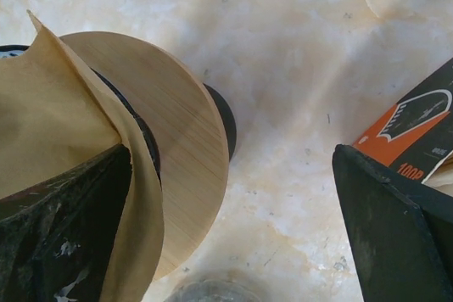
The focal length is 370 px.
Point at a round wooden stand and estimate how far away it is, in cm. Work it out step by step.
Position in the image: (170, 98)
Edges: (124, 35), (204, 237)
Apparent size = sqrt((204 - 124)^2 + (237 - 35)^2) = 217 px
True size: about 9.7 cm
Depth = focal length * true size / apparent size = 370 * 9.7 / 217 = 16.5 cm
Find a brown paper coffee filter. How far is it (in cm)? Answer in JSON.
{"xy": [30, 103], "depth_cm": 13.3}
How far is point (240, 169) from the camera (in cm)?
30.4
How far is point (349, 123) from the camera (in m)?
0.293
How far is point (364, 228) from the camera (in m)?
0.114
